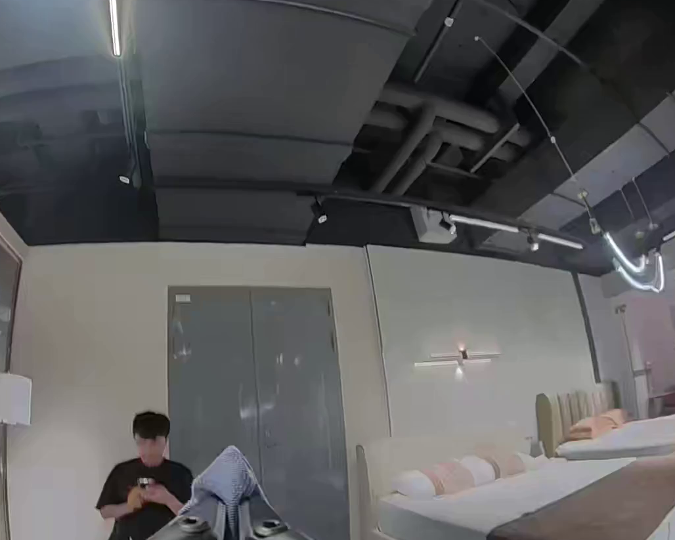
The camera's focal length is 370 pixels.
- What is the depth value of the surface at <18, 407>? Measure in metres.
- Depth: 1.527 m.
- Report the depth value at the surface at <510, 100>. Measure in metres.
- Roughly 3.560 m.
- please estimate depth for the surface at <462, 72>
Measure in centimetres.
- It's roughly 352.2 cm from the lens.
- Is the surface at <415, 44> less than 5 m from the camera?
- yes
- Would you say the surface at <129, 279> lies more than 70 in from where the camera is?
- yes
